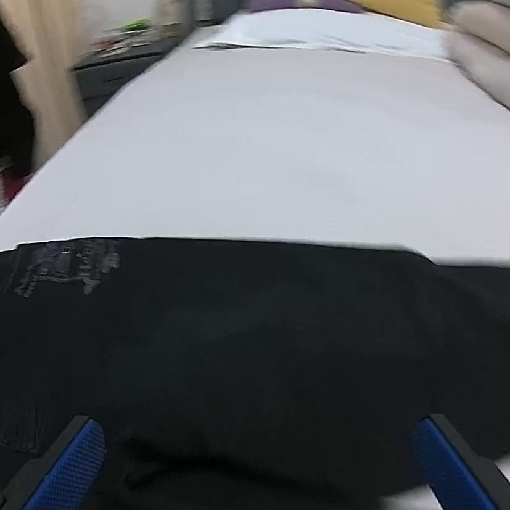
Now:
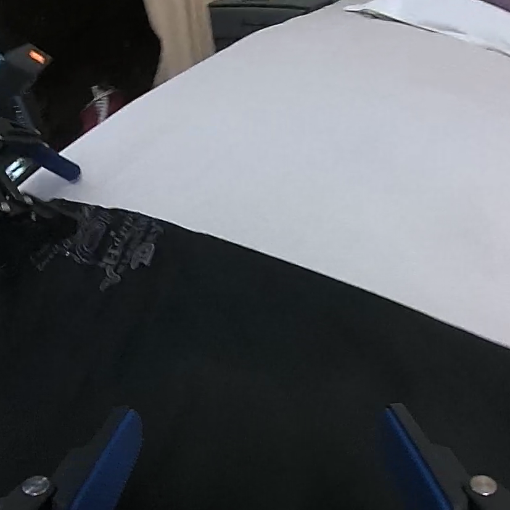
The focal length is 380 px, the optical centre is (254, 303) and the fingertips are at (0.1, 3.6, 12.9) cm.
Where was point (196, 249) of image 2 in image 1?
[148, 246]
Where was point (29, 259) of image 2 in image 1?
[15, 291]
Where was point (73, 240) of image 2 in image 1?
[47, 268]
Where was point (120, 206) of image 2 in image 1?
[76, 237]
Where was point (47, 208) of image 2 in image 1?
[15, 253]
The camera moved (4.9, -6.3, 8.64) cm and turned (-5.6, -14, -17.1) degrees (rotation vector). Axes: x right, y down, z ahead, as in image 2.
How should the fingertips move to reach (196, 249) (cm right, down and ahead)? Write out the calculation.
Same point in image 1: (148, 246)
Lens distortion: small
Corrected for the turn = (148, 246) rotated by (5.6, 14, 17.1) degrees = (267, 195)
Shift in x = 267 - 196 = 71 px
Pixels from centre = 267 - 254 = 13 px
Depth = (focal length · move right - pixels from centre · move ahead) / shift = (380 · 4.9 - 13 · 8.64) / 71 = (1862 - 112.32) / 71 = 1749.68 / 71 = 24.6 cm
Right of the camera = (x - centre x) · depth / focal length = (196 - 254) · 24.6 / 380 = -3.8 cm
Down from the camera = (y - centre y) · depth / focal length = (249 - 303) · 24.6 / 380 = -3.5 cm
From the fingertips = (right, down, depth) - fingertips = (-3.8, -3.5, 24.6) - (0.1, 3.6, 12.9) = (-3.9, -7.1, 11.7) cm
Would the fingertips close on that exact spot? no
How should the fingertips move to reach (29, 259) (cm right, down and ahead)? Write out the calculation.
Same point in image 1: (15, 291)
Lens distortion: large, but it has little effect on this depth
Corrected for the turn = (15, 291) rotated by (5.6, 14, 17.1) degrees = (143, 207)
Shift in x = 143 - 29 = 114 px
Pixels from centre = 143 - 254 = -111 px
Depth = (focal length · move right - pixels from centre · move ahead) / shift = (380 · 4.9 - (-111) · 8.64) / 114 = (1862 - (-959.04)) / 114 = 2821.04 / 114 = 24.7 cm
Right of the camera ≈ -16.8 cm
Down from the camera ≈ -3.3 cm
From the fingertips = (right, down, depth) - fingertips = (-16.8, -3.3, 24.7) - (0.1, 3.6, 12.9) = (-16.9, -6.9, 11.8) cm
Would the fingertips close on that exact spot? no
